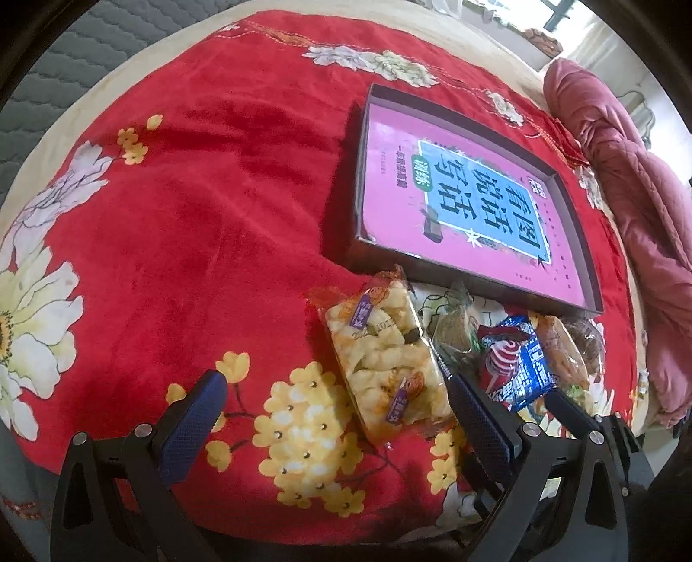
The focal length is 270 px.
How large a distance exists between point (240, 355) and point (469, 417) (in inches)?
4.58

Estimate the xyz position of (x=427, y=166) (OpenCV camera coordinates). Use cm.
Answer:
(8.5, -12.8, 23.0)

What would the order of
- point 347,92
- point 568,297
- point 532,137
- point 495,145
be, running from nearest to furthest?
1. point 568,297
2. point 347,92
3. point 495,145
4. point 532,137

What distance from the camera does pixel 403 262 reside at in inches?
6.30

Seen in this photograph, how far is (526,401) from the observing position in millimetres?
156

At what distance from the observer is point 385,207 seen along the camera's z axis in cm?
19.6

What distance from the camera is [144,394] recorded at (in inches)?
4.63

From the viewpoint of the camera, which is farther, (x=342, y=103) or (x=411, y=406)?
(x=342, y=103)

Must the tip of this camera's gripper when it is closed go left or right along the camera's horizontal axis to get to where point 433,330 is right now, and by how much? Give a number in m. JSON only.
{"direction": "right", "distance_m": 0.062}

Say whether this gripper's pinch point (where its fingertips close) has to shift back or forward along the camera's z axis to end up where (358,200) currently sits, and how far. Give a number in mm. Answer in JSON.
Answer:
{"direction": "forward", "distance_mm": 28}

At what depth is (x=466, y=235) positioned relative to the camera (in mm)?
209

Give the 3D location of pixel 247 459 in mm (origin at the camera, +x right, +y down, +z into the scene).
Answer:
(-49, 85, 115)

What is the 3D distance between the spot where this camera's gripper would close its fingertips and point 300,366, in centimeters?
2.6

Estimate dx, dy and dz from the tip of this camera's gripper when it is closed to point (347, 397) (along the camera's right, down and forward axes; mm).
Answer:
(4, 22, 12)

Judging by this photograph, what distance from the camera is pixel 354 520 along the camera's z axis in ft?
0.375

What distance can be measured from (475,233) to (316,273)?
5.94 inches

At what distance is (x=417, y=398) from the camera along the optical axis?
12.1 cm

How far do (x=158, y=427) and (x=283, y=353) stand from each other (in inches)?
3.35

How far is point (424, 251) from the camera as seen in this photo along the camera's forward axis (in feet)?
0.627

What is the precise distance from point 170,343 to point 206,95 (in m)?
0.234

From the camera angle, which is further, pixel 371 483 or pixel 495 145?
pixel 495 145

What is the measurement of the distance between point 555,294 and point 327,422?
258mm

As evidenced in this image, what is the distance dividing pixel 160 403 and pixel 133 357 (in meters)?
0.033

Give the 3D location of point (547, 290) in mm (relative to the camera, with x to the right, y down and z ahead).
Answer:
(213, -6, 214)

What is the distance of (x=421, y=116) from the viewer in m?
0.257

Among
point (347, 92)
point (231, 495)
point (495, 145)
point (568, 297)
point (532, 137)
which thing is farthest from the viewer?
point (532, 137)

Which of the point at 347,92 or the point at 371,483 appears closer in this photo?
the point at 371,483
